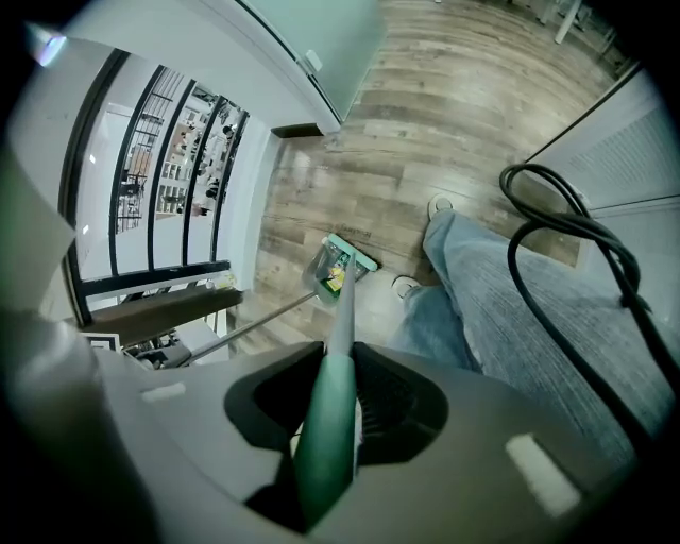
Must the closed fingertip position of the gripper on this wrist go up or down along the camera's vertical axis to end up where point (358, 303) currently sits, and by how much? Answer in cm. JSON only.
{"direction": "down", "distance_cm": 12.4}

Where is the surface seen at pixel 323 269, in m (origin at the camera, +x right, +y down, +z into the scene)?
(-0.089, 0.008, 0.820)

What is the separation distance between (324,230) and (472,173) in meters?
0.743

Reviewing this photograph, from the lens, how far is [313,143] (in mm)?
767

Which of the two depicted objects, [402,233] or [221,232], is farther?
[221,232]

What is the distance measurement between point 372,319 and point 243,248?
86.0cm

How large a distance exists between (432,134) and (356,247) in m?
0.656

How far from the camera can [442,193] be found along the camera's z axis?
0.586m

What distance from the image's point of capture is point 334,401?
0.064 meters

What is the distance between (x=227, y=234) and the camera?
955 millimetres

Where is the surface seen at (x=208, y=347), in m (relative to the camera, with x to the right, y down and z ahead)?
(-0.274, 0.167, 0.258)

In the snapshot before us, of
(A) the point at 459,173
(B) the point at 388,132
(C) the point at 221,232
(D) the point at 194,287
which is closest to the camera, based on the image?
(A) the point at 459,173

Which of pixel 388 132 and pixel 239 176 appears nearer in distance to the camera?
pixel 388 132

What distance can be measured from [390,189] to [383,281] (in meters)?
0.418

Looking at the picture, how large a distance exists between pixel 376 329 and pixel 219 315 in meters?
3.001

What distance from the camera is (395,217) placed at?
67.3 centimetres

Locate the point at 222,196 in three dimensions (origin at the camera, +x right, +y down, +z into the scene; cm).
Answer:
(-69.2, -42.0, 77.2)

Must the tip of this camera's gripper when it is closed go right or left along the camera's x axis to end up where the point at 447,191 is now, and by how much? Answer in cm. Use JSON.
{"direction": "right", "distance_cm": 46.4}

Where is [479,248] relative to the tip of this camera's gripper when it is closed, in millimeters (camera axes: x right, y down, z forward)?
(232, -85, 106)

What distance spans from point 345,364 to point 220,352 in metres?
2.857

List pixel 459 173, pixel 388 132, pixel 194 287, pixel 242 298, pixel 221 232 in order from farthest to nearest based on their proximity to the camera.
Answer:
pixel 242 298
pixel 221 232
pixel 194 287
pixel 388 132
pixel 459 173

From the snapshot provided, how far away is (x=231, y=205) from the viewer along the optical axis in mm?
917

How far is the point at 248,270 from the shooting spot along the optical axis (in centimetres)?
98.6

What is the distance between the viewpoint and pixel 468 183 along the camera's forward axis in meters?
0.538

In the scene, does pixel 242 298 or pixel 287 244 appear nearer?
pixel 287 244

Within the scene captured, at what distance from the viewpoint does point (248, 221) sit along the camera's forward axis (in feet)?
2.873

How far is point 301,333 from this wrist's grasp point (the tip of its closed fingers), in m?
0.940
